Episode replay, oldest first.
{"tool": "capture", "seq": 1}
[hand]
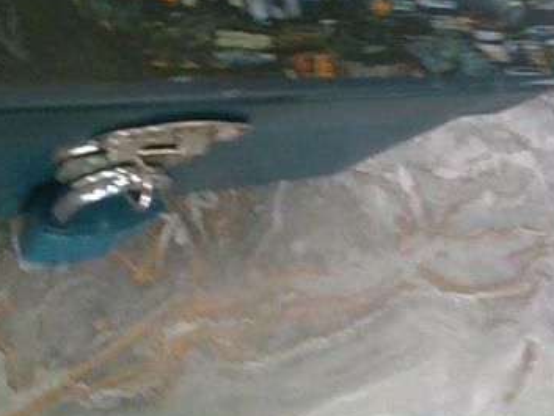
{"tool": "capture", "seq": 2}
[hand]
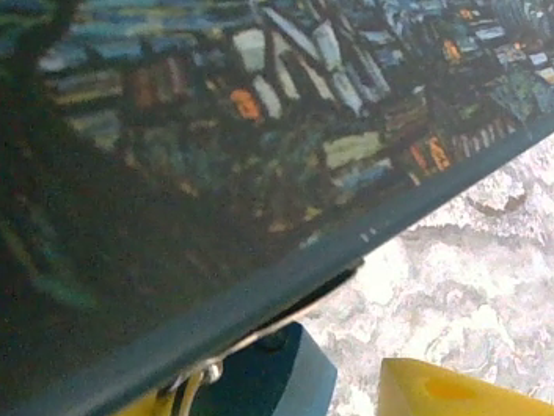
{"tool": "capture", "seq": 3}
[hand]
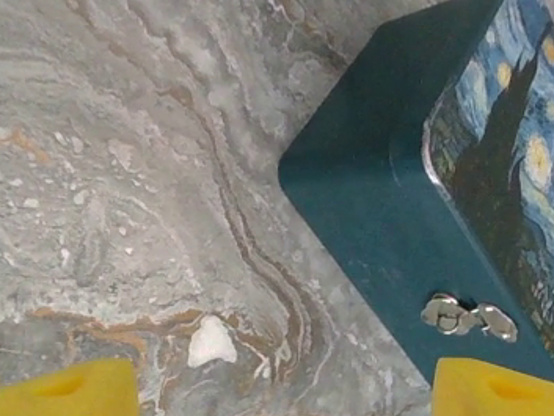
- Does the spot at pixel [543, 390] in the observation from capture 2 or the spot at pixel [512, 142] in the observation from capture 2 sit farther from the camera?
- The spot at pixel [543, 390] in the observation from capture 2, I'd say.
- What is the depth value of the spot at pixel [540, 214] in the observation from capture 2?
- Roughly 9.1 in.
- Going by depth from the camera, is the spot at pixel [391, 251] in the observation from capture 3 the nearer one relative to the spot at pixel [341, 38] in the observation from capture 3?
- Yes
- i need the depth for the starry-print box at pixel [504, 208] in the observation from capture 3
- It's about 9.0 in away.
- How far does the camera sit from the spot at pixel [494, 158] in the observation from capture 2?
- It's about 2.7 in away.
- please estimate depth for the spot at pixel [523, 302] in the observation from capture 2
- The depth is 7.9 in.
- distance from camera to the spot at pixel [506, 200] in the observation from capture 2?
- Maybe 8.6 in.
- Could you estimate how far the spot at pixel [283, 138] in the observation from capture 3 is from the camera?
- I'd say 10.2 in.
